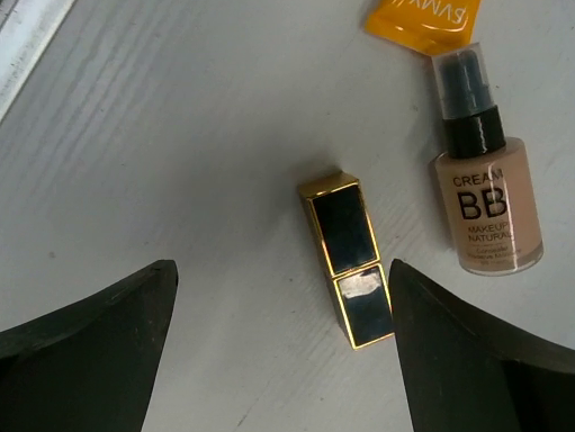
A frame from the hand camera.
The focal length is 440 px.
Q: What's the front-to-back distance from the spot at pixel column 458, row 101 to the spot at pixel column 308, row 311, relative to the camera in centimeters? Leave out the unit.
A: 4
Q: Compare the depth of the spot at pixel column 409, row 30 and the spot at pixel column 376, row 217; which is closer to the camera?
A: spot at pixel column 409, row 30
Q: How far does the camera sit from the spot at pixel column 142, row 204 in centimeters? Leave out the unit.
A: 19
